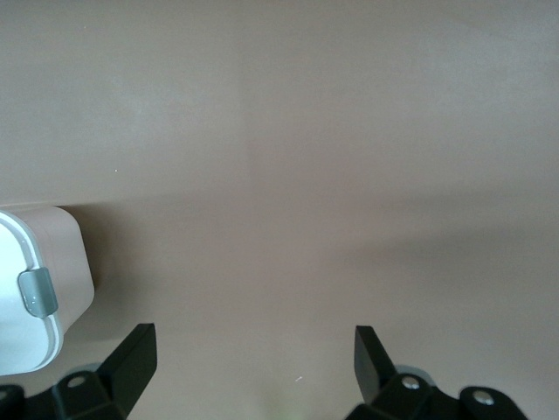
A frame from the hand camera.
how far away is the box at (39, 289) from the camera in this shot
Report lengths in inches. A rough figure will do. Answer: Depth: 17 inches.
Please tell me the depth of the point at (310, 375) as seen from the camera. Report lengths in inches. A rough figure will do. Answer: It's 25 inches away.
How far away does the point at (146, 339) sit from the point where this was shot (inches)? A rough figure will do. Answer: 6 inches.
Please give distance of the box at (39, 289) from the point at (146, 339). Report lengths in inches. A rough figure will do. Answer: Around 15 inches, point to point.
Tell which is farther away: the point at (428, 55) or the point at (232, 349). Answer: The point at (232, 349) is farther.
What is the distance between the camera and the point at (44, 362) (inches)? A rough figure will do. Answer: The camera is 18 inches from the point at (44, 362).
distance from camera to the point at (323, 220) (inches)? A rough figure will do. Answer: Looks like 22 inches.
